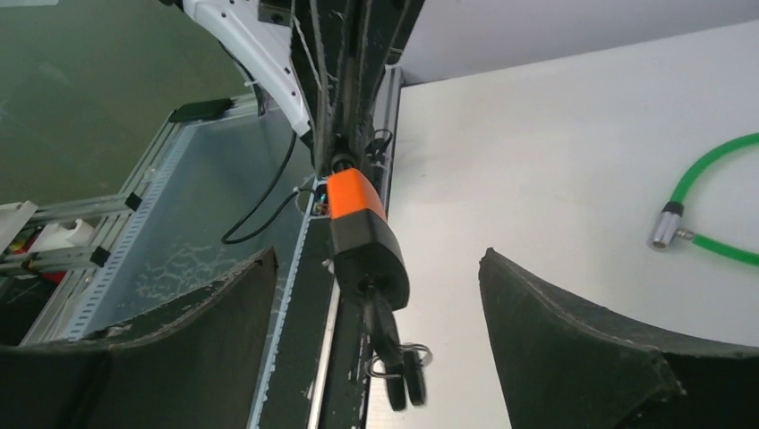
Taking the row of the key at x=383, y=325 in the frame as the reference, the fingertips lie above it.
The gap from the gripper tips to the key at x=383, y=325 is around 4.0 centimeters.
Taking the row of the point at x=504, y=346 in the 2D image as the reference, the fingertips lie above it.
